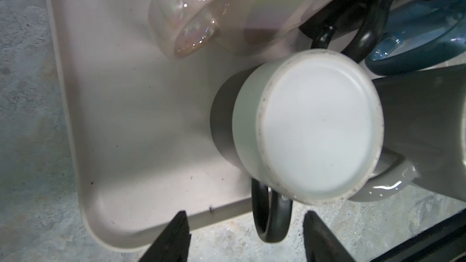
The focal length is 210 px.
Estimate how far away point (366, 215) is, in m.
0.22
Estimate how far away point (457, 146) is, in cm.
10.3
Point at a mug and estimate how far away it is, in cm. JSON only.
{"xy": [464, 114], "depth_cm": 10.5}
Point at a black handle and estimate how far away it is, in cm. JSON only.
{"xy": [272, 216], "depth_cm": 13.0}
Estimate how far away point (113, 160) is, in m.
0.16
